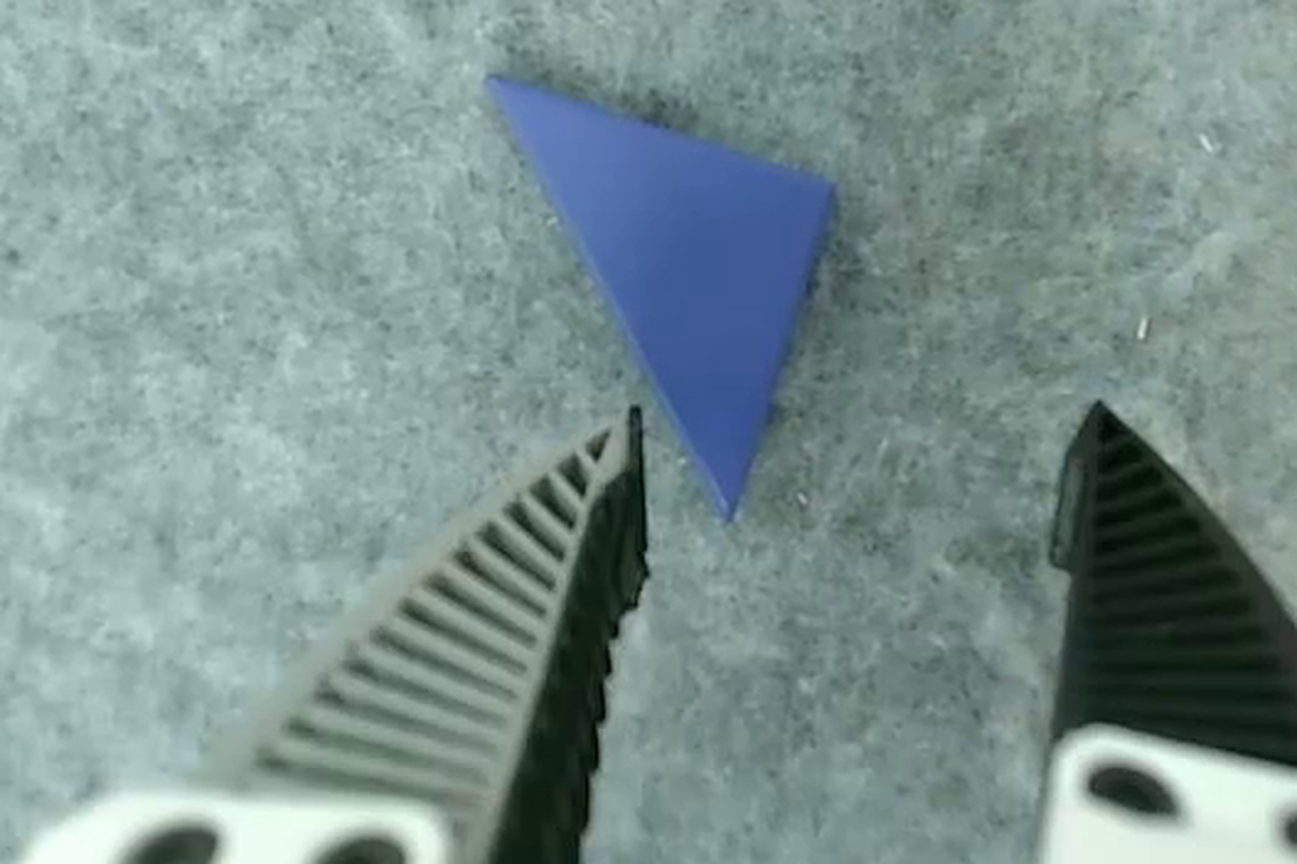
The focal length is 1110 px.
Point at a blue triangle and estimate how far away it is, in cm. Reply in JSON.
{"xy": [678, 254], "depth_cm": 14.6}
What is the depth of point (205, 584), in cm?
15.0
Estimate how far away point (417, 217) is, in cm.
15.2
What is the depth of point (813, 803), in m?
0.160
